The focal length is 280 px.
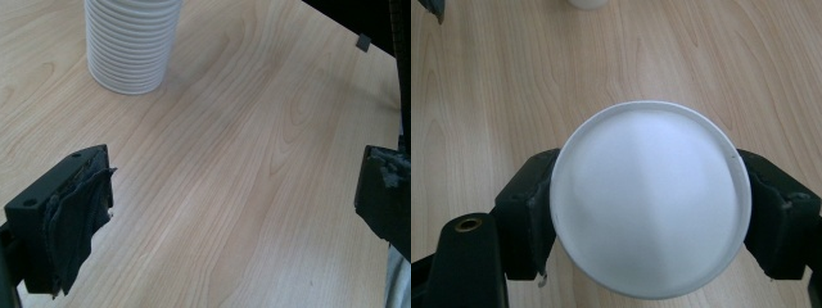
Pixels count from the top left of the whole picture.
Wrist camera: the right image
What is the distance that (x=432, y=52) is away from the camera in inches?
12.14

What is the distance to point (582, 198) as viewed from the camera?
7.8 centimetres

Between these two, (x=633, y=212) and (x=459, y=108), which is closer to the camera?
(x=633, y=212)

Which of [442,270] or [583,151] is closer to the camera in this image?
[442,270]

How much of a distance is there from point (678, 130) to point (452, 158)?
0.854 ft

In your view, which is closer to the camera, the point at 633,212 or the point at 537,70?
the point at 633,212

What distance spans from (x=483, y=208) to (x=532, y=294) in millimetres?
88

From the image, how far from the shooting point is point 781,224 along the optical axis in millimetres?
68

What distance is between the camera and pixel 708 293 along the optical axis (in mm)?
228

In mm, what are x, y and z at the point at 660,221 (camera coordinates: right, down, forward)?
(12, 18, 76)

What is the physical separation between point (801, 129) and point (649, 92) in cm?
15.2

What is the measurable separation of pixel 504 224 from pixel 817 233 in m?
0.08

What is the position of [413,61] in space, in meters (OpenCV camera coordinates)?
(-0.222, -0.102, 0.306)

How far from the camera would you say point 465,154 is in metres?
0.27

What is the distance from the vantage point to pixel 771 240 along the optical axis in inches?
2.83

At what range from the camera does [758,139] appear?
0.26 metres

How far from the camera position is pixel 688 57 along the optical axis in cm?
29.3

